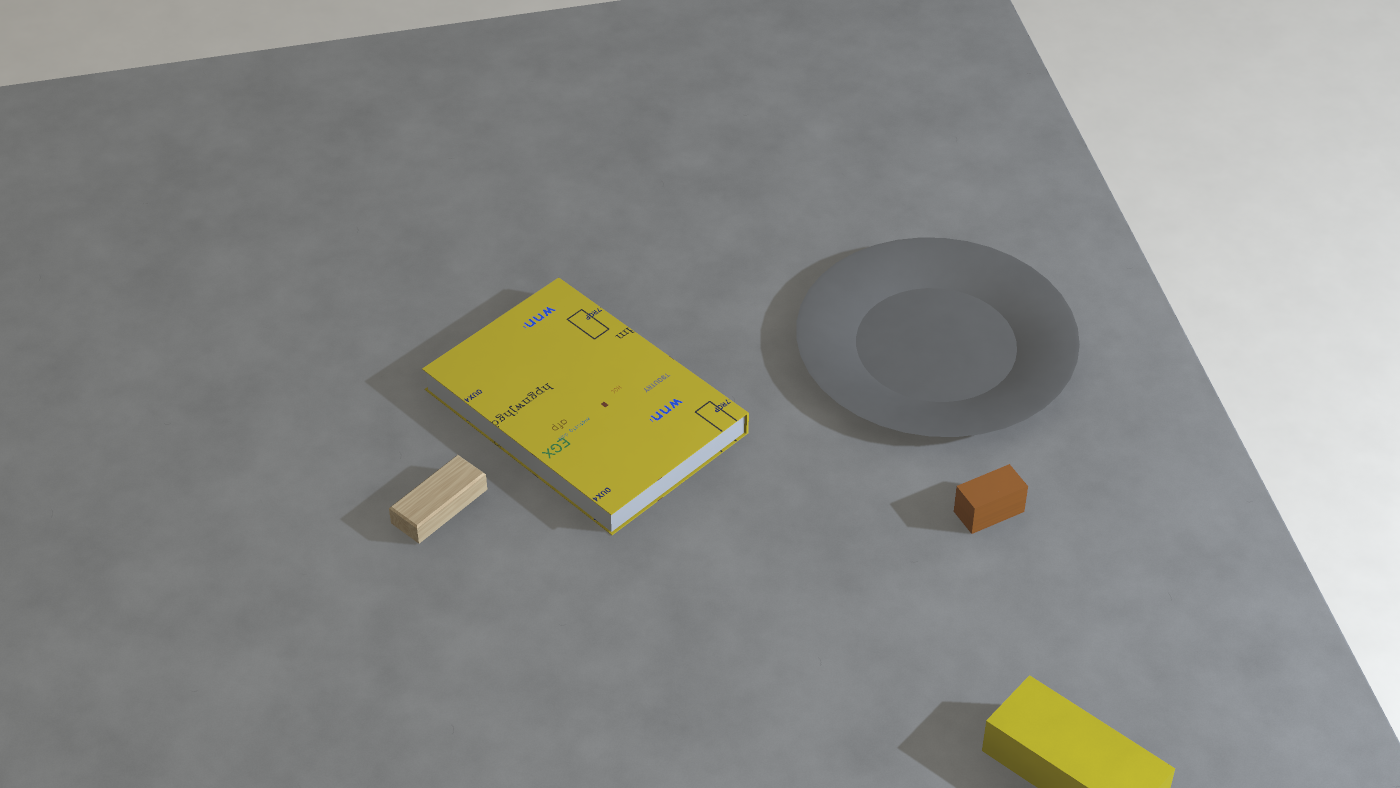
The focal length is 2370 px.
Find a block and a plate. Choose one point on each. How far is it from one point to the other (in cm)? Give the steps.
Block: at (438, 499), depth: about 162.6 cm
Plate: at (937, 337), depth: about 175.5 cm
Difference across the image: about 37.2 cm
Depth difference = 175.5 - 162.6 = 12.9 cm
Total distance = sqrt(difference across the image^2 + depth difference^2) = sqrt(37.2^2 + 12.9^2) = 39.4 cm
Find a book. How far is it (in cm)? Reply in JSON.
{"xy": [586, 404], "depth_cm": 168.3}
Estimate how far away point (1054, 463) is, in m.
1.674
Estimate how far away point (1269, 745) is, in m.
1.507
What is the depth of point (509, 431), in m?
1.665
